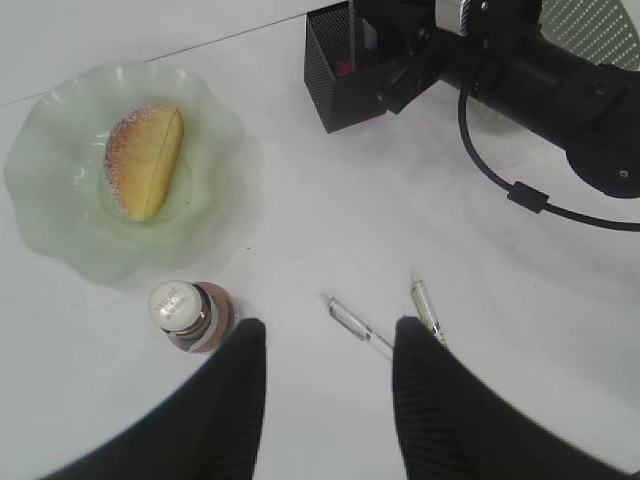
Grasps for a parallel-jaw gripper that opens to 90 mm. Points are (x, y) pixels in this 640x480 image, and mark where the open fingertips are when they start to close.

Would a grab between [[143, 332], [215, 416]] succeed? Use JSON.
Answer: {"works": false, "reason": "slips"}

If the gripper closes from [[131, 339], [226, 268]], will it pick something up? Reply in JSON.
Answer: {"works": true}

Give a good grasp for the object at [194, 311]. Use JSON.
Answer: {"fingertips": [[158, 265], [226, 345]]}

